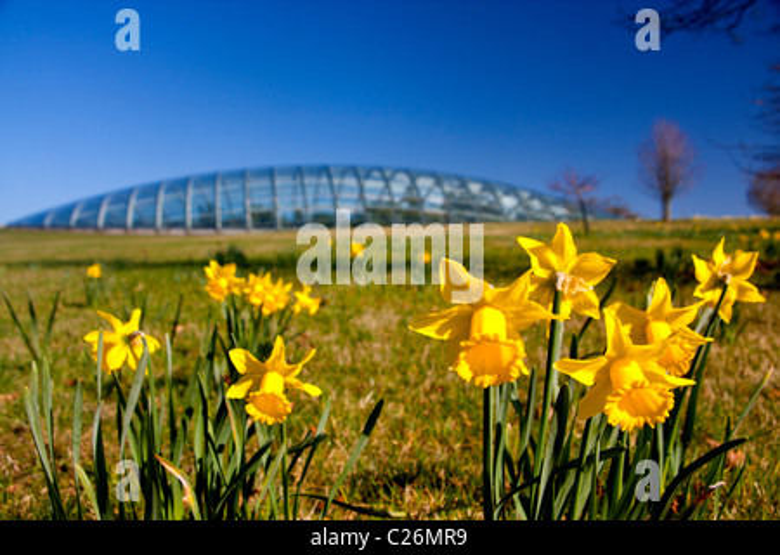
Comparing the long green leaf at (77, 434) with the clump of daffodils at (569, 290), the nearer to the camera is the clump of daffodils.
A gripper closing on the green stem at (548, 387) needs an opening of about 0.3 inches.
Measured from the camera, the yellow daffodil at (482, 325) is 13.1 inches away.
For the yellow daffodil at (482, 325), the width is 3.4 inches.
